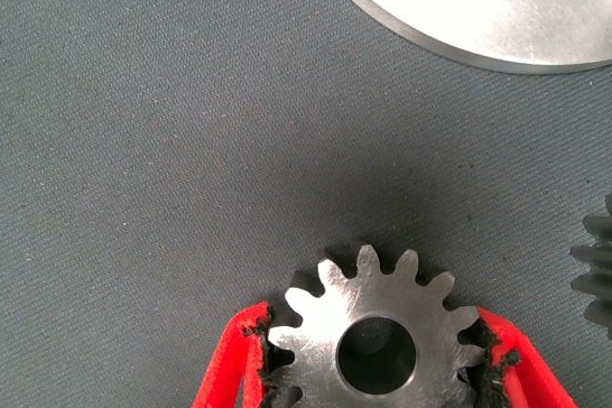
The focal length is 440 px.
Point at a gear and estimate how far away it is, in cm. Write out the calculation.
Position in the image: (372, 392)
Endpoints: (280, 366), (459, 344)
Size in the image = sqrt((459 - 280)^2 + (366 - 344)^2) = 180 px
True size: about 3.4 cm
Depth = focal length * true size / size in the image = 440 * 3.4 / 180 = 8.3 cm
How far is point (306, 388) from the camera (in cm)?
8.0
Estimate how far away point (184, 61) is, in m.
0.101
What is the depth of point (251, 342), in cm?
8.3
